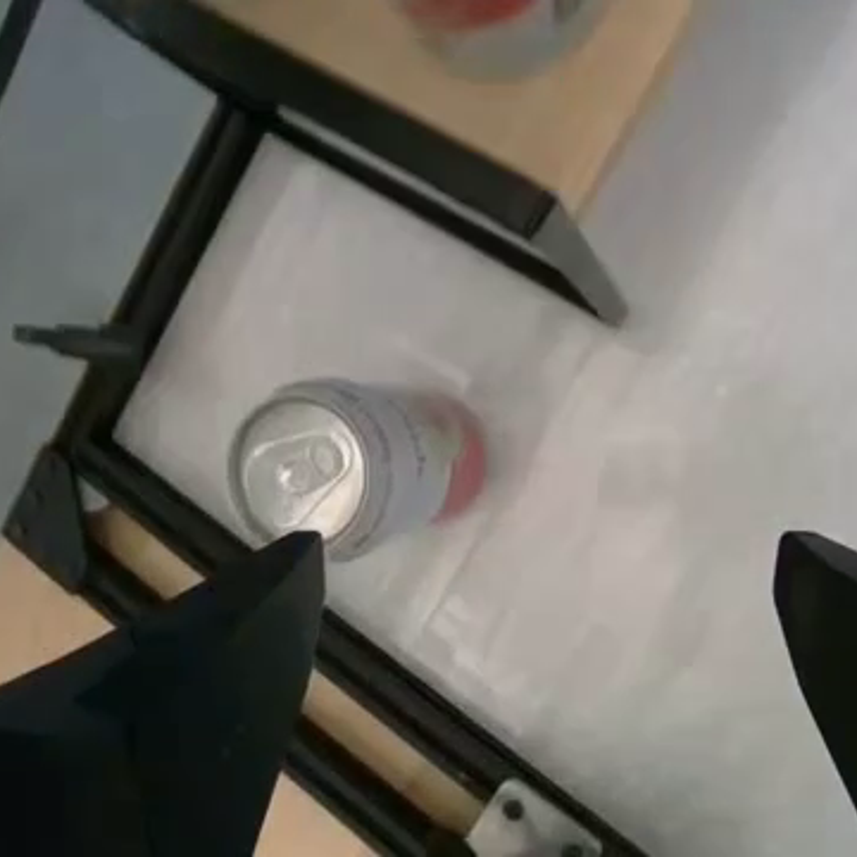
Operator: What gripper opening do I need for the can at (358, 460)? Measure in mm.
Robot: approx. 60 mm
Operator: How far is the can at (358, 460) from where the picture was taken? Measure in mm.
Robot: approx. 248 mm
